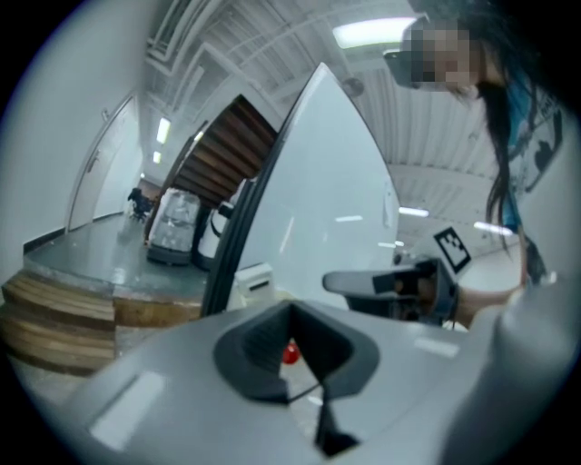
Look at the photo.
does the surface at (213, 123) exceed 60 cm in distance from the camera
Yes

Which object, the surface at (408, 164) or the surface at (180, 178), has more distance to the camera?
The surface at (180, 178)

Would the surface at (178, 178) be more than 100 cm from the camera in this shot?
Yes

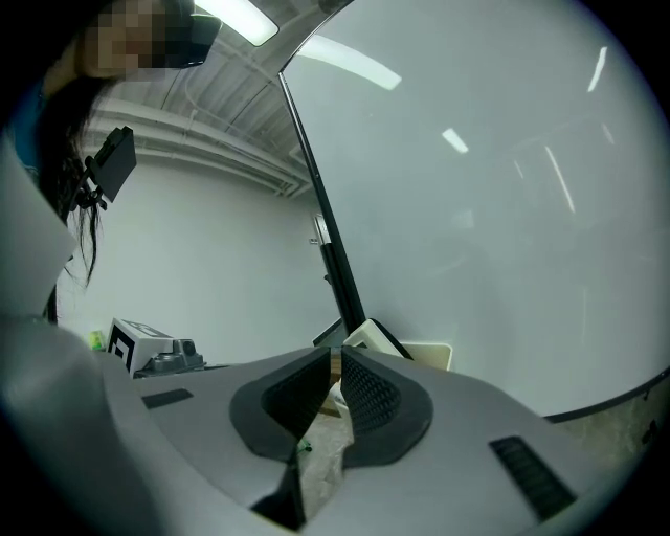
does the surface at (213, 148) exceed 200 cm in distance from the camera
No

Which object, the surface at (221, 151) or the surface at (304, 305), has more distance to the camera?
The surface at (304, 305)

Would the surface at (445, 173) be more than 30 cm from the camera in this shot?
No

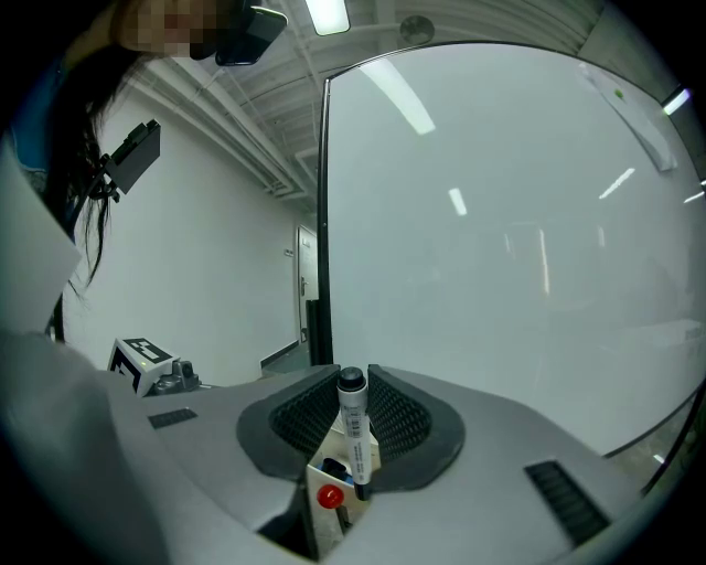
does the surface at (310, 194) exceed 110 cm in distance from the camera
Yes

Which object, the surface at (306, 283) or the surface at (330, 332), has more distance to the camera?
The surface at (306, 283)

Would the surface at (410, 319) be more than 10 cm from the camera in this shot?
Yes

